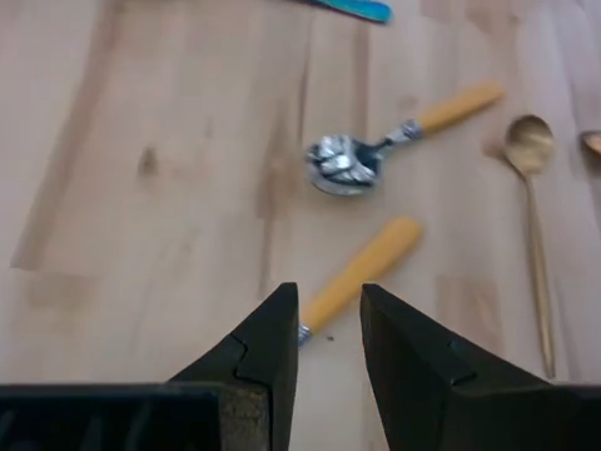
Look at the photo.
the surface at (441, 208) depth estimate = 0.259 m.
measured depth of the surface at (535, 168) = 0.291 m.
the surface at (432, 241) depth from viewpoint = 0.248 m.
the surface at (342, 422) or the surface at (552, 140) nearer camera = The surface at (342, 422).
depth reading for the surface at (318, 149) = 0.231 m.
camera-to-surface at (284, 295) distance = 0.095 m.
